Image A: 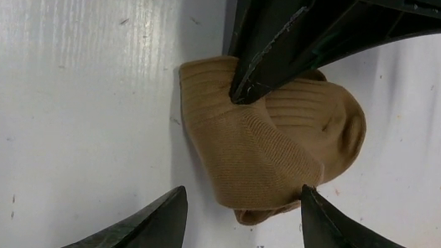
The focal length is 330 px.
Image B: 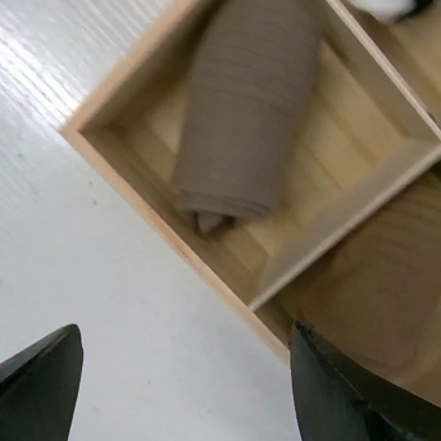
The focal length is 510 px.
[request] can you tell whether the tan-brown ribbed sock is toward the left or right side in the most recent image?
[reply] right
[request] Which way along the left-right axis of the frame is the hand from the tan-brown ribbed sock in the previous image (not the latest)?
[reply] left
